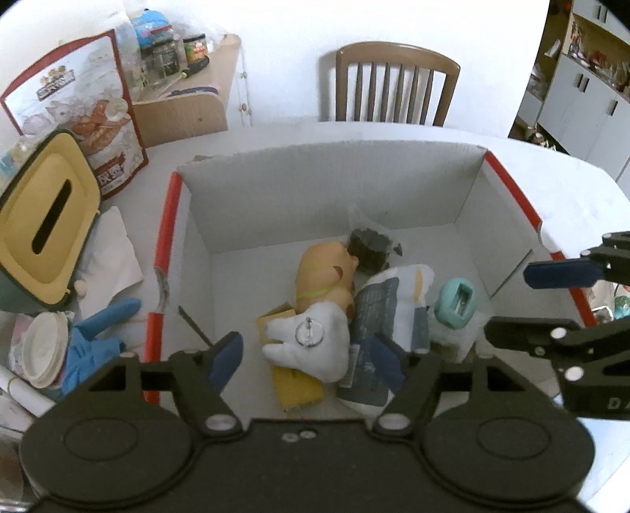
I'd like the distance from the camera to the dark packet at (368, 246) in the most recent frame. 243 millimetres.
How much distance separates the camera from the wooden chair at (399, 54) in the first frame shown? 739 millimetres.
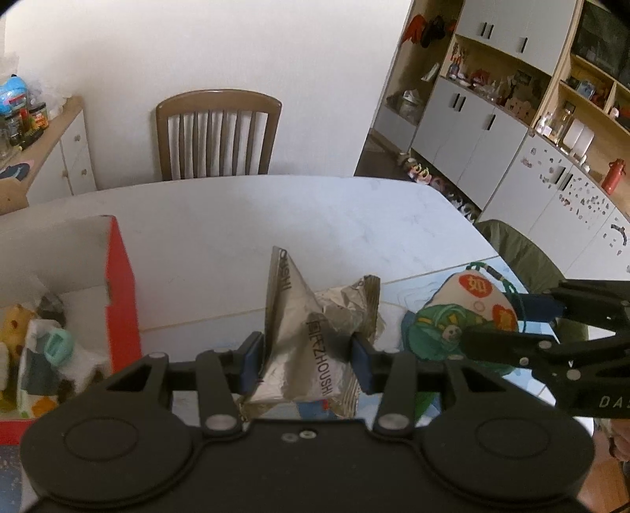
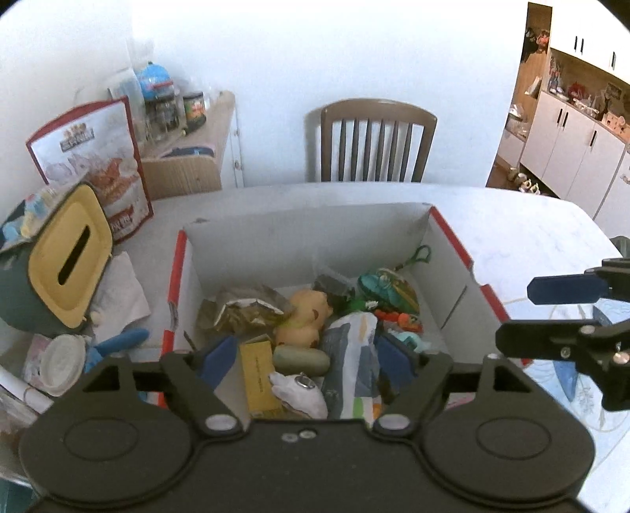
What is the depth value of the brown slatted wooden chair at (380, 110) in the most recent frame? 920 millimetres.
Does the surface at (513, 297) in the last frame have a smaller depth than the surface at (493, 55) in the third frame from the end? Yes.
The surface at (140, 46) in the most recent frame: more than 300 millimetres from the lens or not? Yes.
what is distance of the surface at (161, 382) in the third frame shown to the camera 81 millimetres.
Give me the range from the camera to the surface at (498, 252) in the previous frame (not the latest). 643 millimetres.
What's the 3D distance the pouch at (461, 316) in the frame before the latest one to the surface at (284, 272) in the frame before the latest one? 100 millimetres.
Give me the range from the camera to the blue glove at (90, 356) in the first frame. 188 millimetres.
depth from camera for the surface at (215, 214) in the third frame 465 millimetres.
